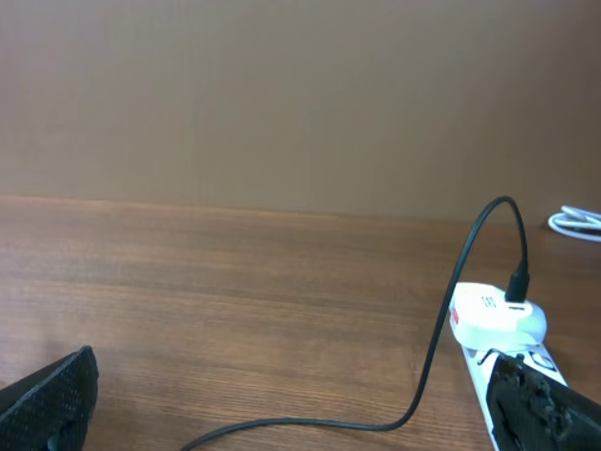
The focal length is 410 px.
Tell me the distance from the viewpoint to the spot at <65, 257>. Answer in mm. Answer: 504
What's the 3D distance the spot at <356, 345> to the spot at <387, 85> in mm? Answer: 358
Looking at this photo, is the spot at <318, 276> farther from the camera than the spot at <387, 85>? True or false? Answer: False
